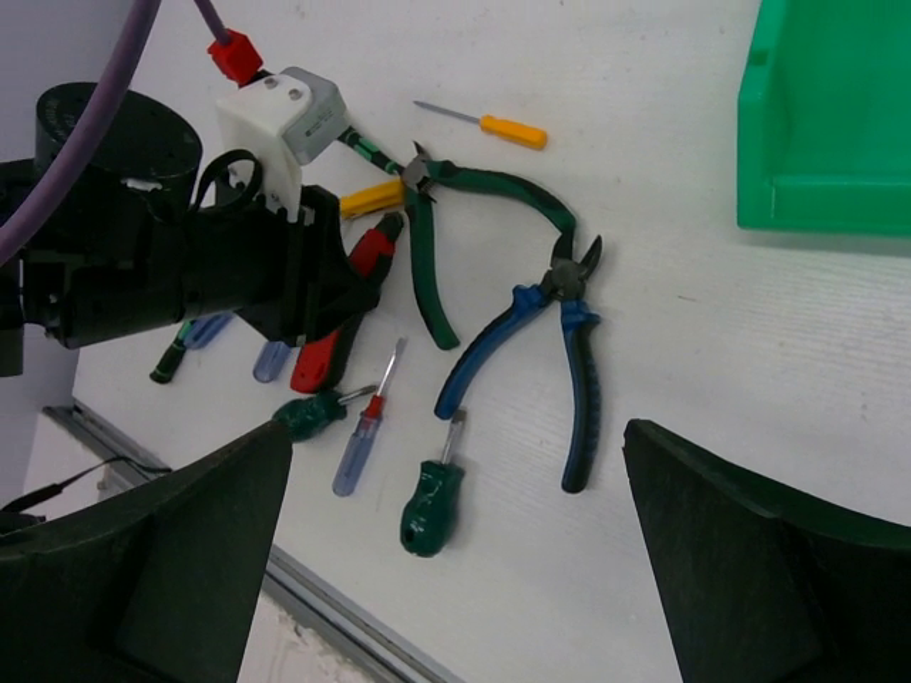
Out of the green tray @ column 823, row 106 and the stubby green screwdriver @ column 432, row 511, the one positioned farther from the gripper's fingertips is the green tray.
The side of the image the green tray @ column 823, row 106 must move toward to reach the thin orange screwdriver @ column 520, row 134 is the left.
In camera directions, the green tray @ column 823, row 106 must be moved to the blue pliers @ column 561, row 285 by 4.6 inches left, 3.2 inches down and 2.2 inches forward.
Vertical direction in the photo, the thin orange screwdriver @ column 520, row 134 to the stubby green screwdriver @ column 432, row 511: down.
